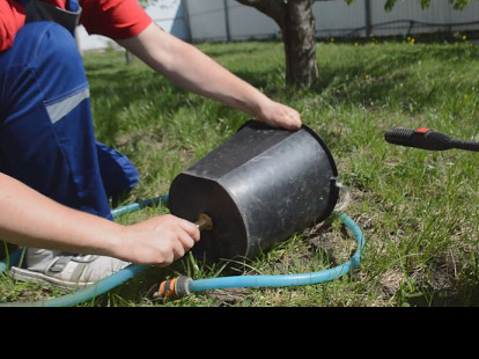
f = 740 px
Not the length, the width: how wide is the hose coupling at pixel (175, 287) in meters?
roughly 0.04 meters

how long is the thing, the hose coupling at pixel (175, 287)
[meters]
roughly 0.07 meters

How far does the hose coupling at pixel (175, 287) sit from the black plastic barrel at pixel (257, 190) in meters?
roughly 0.24 meters

